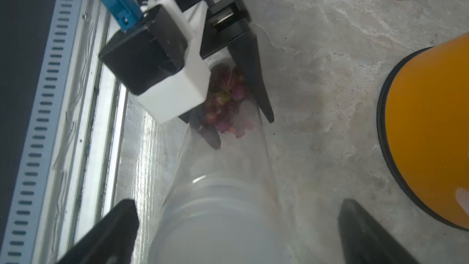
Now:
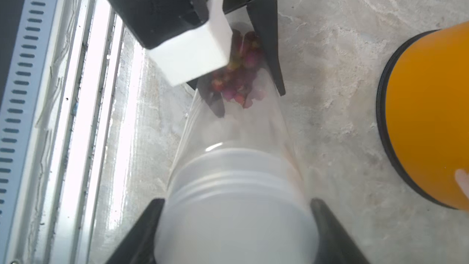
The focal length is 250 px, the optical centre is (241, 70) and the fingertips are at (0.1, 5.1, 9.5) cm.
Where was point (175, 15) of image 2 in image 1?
[156, 66]
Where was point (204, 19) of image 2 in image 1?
[180, 67]
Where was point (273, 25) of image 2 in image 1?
[254, 60]
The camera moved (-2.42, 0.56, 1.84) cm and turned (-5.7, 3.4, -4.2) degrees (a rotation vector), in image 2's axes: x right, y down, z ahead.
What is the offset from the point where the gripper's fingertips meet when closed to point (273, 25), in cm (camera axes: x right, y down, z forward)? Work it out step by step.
Match in image 1: (254, 60)
Lens distortion: small
Corrected for the turn = (254, 60) rotated by (5.7, -3.4, 4.2) degrees = (241, 35)
Parallax in x = 241 - 273 = -32 px
Pixels from centre = 241 - 241 = 0 px
Depth = (focal length * move right - pixels from centre * move ahead) / parallax = (250 * (-2.42) - 0 * 1.84) / (-32) = (-605 - 0) / (-32) = -605 / (-32) = 18.9 cm
Right of the camera ≈ 2.4 cm
Down from the camera ≈ -3.2 cm
Offset = (right, down, depth) - fingertips = (2.4, -3.2, 18.9) - (0.1, 5.1, 9.5) = (2.3, -8.3, 9.4) cm
Between the fingers? no
